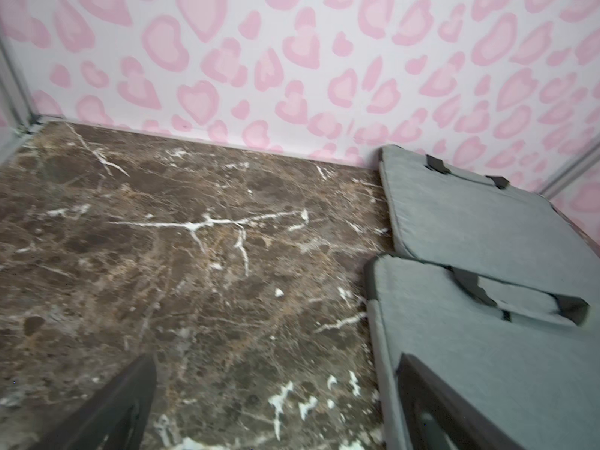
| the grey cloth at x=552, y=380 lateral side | right |
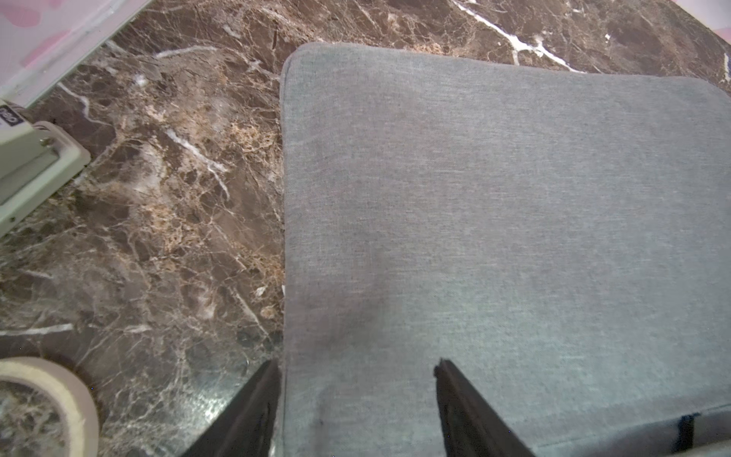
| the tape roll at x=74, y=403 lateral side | left |
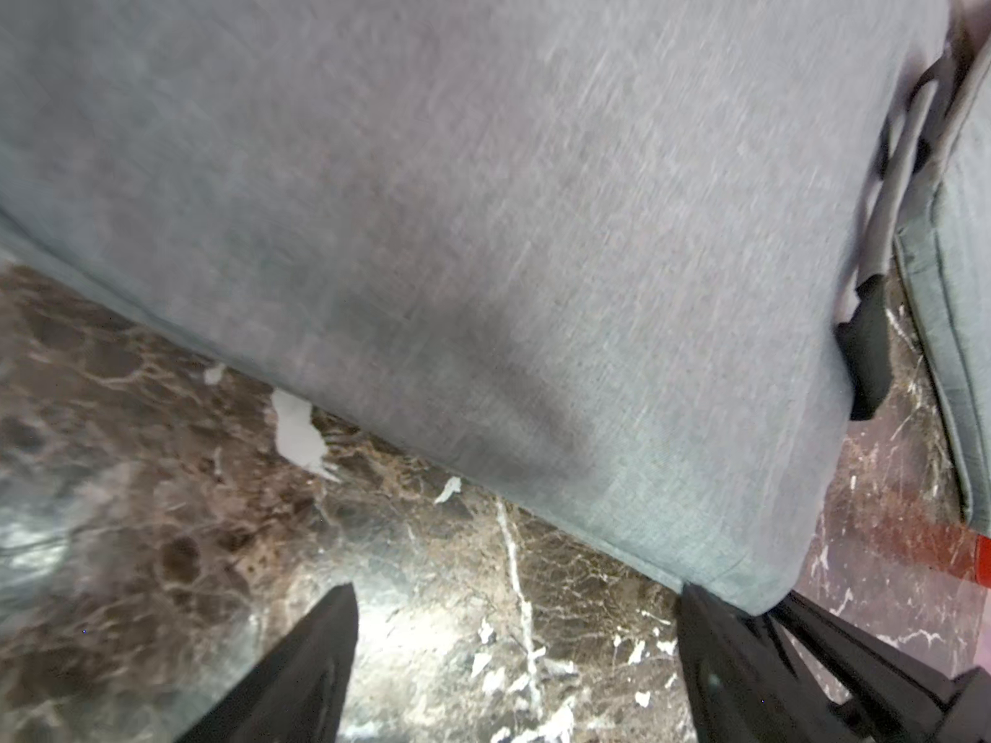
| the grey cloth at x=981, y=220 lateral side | right |
